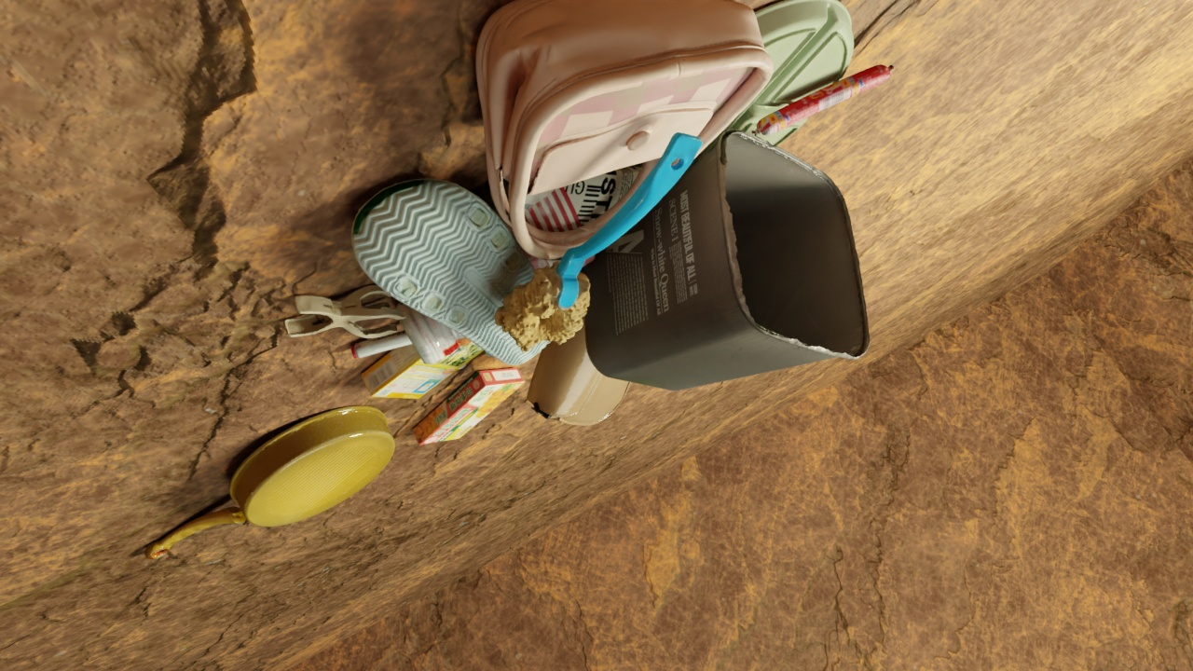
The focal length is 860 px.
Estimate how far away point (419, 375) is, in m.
0.921
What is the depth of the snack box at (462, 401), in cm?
116.1
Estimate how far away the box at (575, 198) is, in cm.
74.5
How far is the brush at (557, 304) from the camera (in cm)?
66.6
